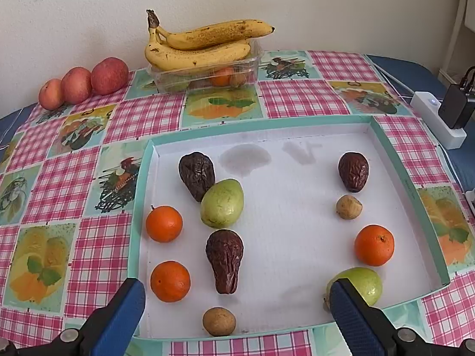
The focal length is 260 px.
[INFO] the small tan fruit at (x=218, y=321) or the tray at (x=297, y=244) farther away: tray
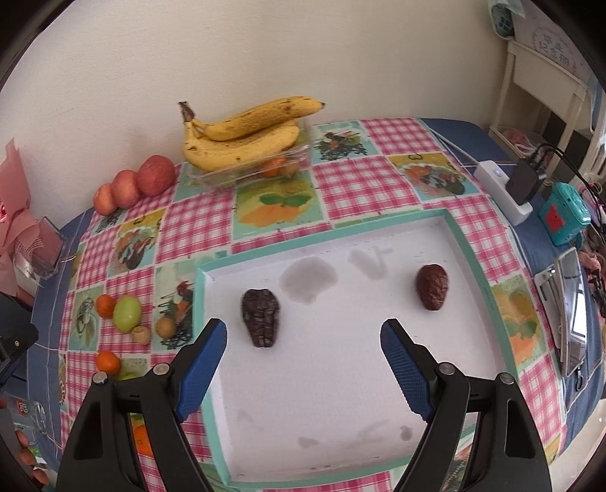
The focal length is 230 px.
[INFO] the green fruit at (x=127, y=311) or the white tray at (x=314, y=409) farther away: green fruit
